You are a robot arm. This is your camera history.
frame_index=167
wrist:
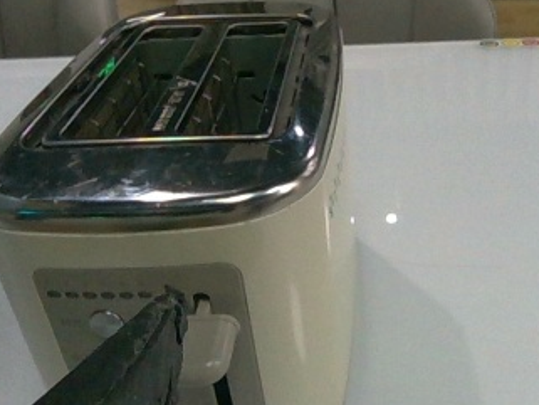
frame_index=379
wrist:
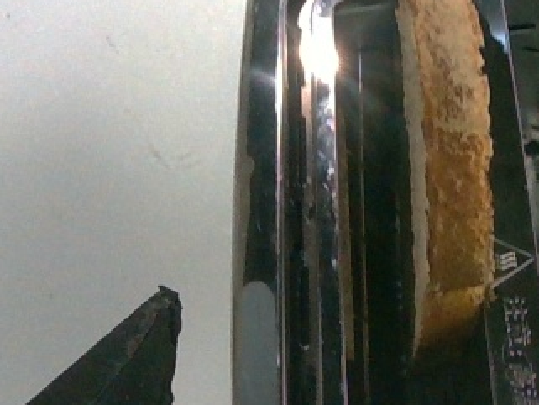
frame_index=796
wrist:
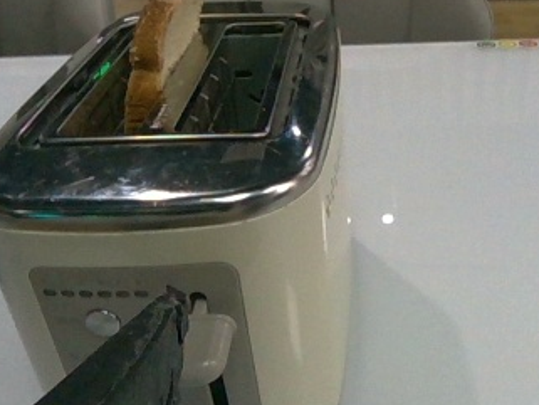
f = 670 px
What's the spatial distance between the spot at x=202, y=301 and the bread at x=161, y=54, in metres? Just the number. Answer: 0.131
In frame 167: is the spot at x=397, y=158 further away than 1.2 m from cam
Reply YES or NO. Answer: NO
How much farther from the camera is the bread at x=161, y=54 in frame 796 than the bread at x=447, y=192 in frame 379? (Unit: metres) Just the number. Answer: 0.198
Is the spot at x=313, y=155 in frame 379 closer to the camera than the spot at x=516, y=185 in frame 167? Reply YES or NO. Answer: YES
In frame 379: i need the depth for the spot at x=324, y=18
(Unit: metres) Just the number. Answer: 0.210
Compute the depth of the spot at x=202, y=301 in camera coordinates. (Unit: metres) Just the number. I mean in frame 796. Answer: 0.284
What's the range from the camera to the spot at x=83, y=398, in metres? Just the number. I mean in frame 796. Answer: 0.082
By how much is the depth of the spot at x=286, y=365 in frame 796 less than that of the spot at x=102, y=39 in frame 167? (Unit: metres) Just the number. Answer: 0.101
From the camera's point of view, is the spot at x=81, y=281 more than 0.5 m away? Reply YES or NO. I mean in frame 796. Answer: NO
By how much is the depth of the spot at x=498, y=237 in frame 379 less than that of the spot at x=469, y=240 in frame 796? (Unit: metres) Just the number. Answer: 0.349
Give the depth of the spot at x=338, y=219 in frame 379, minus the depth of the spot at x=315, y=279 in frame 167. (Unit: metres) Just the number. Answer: -0.118
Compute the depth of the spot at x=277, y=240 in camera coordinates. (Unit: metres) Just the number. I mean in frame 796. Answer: 0.278
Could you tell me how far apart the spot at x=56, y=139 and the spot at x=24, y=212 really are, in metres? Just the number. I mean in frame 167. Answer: 0.049
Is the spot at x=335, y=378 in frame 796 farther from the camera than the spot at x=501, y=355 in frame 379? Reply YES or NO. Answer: YES
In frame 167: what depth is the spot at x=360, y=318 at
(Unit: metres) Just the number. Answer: 0.467
